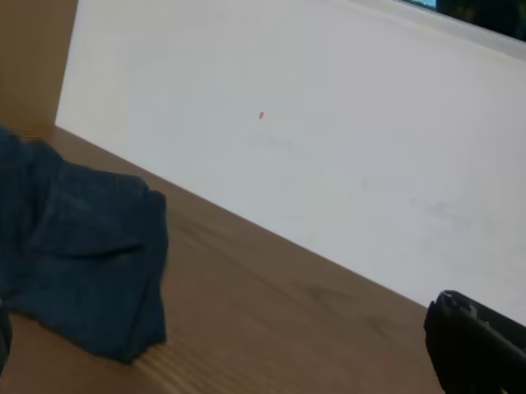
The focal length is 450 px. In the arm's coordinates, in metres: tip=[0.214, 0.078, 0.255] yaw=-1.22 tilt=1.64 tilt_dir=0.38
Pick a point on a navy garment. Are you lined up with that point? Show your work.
Navy garment: pixel (34, 226)
Spot straight below the gripper: below the image
Gap right in the image: about -0.127 m
Gap up in the image: about 0.330 m
Image right, in the arm's axes = (cos(yaw), sin(yaw)) = (cos(-1.22), sin(-1.22)) = (0.344, -0.939)
Image up, in the arm's axes = (-sin(yaw), cos(yaw)) = (0.939, 0.344)
Move = gap right * image right + gap up * image up = -0.127 * (0.344, -0.939) + 0.330 * (0.939, 0.344) = (0.266, 0.233) m
New position = tip + move = (0.214, 0.078) + (0.266, 0.233) = (0.480, 0.311) m
Length of the move = sqrt(0.266^2 + 0.233^2) = 0.354 m
Lined up (within 0.02 m)? 0.354 >= 0.02, so no
